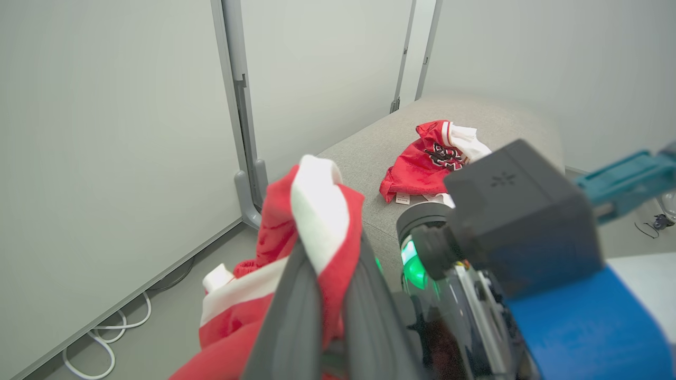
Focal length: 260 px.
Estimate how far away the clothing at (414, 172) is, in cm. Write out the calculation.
Actual size ≈ 20.7 cm
Endpoints: (385, 199), (467, 127)
Size in pixels = sqrt((467 - 385)^2 + (199 - 127)^2) = 109 px
Distance = focal length * actual size / size in pixels = 260 * 20.7 / 109 = 49.4 cm
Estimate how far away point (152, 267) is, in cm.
61.9
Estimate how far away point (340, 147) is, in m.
0.665
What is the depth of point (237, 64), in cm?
62.7
